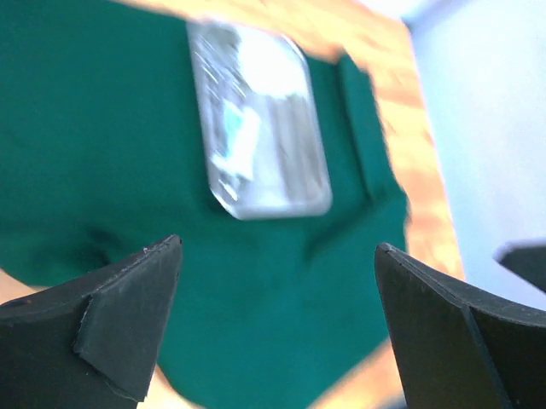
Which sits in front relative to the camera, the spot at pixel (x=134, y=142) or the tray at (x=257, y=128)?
Should be the spot at pixel (x=134, y=142).
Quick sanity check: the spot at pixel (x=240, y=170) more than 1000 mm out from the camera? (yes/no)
No
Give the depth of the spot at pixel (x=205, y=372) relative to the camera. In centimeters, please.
I'd estimate 33.5 cm.
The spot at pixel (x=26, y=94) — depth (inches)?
The spot at pixel (x=26, y=94) sits about 12.0 in away.
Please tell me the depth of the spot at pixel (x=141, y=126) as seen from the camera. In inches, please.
It's about 14.1 in away.
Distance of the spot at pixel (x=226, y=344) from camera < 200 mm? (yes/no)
No
